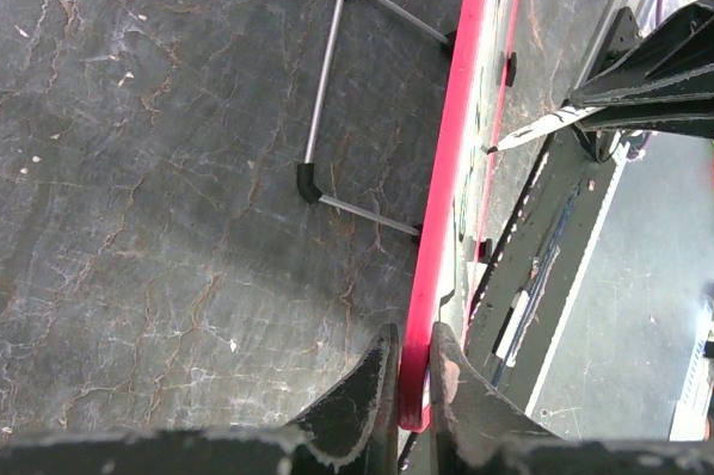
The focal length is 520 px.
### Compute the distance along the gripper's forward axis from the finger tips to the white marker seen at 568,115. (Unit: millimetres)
Around 175 mm.

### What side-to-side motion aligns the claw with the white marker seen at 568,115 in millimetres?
88 mm right.

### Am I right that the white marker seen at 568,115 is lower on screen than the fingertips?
No.

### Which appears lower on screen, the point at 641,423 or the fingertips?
The point at 641,423.

